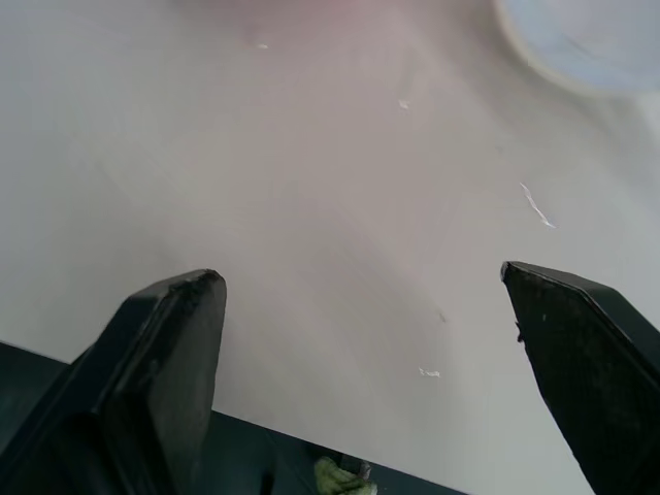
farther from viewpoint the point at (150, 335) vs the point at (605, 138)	point at (605, 138)
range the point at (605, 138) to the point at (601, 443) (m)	0.163
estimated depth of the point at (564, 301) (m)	0.075
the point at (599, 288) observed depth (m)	0.071
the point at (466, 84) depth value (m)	0.176
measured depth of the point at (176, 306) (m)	0.071
